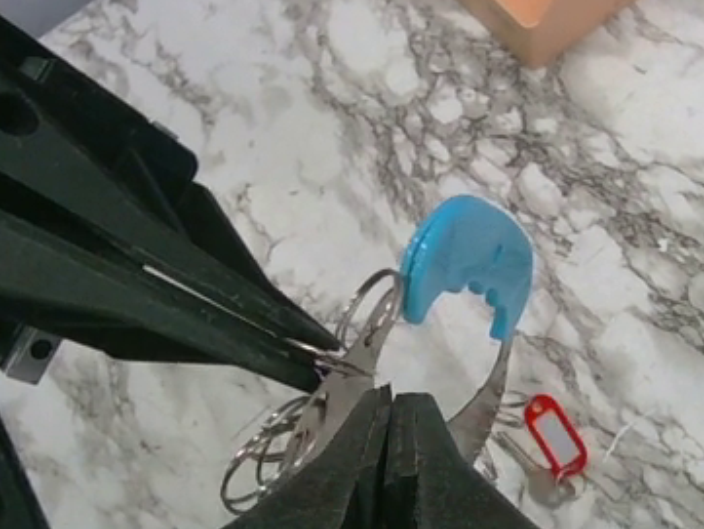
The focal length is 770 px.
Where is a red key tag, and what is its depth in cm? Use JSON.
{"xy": [547, 418], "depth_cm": 43.2}
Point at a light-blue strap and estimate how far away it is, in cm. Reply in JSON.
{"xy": [469, 246], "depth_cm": 20.3}
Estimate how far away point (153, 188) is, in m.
0.184
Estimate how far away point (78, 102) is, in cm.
18.6
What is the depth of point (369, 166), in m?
0.515
